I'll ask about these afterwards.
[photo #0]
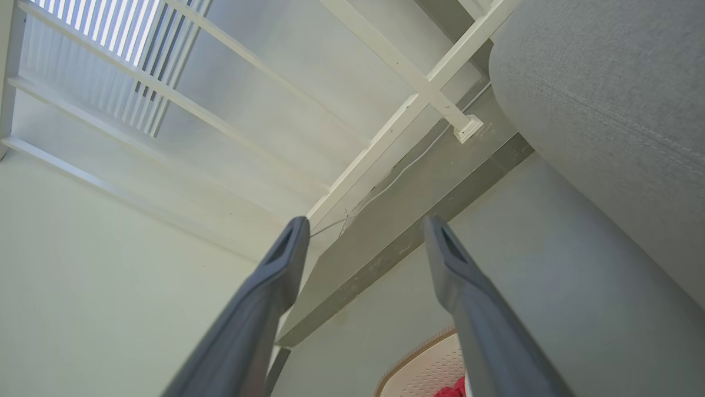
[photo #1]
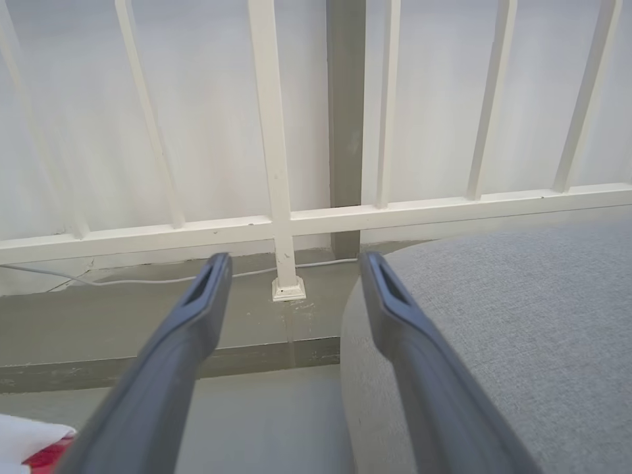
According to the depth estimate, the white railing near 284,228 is 25 inches from the camera.
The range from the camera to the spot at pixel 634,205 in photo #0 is 9 inches.
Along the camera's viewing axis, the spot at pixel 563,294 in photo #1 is 11 inches out.
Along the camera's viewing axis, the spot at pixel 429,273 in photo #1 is 13 inches out.
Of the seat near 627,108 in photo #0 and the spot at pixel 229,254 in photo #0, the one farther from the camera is the spot at pixel 229,254 in photo #0.
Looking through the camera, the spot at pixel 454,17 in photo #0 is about 31 inches away.
